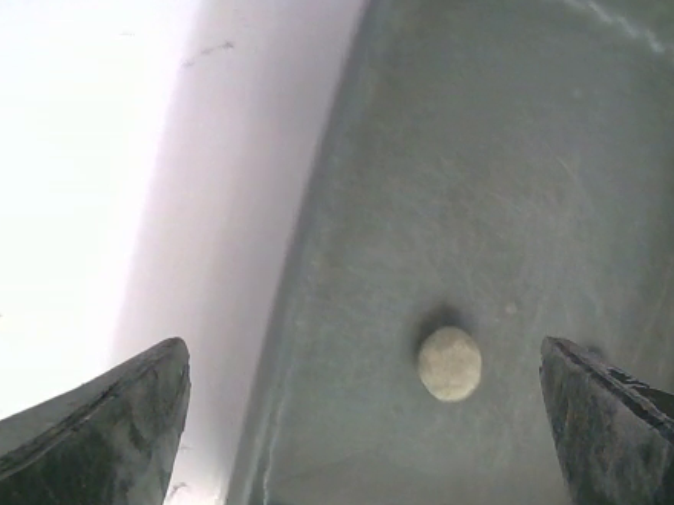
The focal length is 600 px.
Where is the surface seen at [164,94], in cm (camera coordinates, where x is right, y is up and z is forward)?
(-7.6, 7.0, 27.0)

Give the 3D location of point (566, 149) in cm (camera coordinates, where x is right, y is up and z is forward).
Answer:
(12.1, 5.4, 31.0)

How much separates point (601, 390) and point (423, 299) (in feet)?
0.640

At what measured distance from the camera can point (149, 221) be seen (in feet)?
0.898

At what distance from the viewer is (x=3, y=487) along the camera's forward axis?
7.7 cm

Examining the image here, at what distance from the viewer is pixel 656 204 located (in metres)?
0.325

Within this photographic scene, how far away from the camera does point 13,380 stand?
0.268m

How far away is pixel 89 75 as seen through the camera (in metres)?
0.263

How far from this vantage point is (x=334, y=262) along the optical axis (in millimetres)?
290

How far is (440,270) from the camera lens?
0.991 ft

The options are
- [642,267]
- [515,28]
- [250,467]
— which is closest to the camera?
[250,467]

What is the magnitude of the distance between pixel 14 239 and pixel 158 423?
0.173 m

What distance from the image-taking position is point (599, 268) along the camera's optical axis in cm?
32.1

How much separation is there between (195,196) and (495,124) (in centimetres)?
15.2

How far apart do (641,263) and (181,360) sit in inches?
10.94

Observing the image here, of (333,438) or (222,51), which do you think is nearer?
(222,51)

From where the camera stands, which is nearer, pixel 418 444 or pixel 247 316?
pixel 247 316

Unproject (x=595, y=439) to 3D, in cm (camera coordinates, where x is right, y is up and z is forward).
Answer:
(4.9, -3.6, 10.9)

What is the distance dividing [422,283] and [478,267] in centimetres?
3.2

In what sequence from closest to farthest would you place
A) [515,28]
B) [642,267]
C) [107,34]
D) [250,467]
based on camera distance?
1. [250,467]
2. [107,34]
3. [515,28]
4. [642,267]

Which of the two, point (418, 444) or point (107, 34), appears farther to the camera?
point (418, 444)

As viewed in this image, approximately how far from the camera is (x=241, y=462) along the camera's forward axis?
230 millimetres

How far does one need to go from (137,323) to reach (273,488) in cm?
10.5
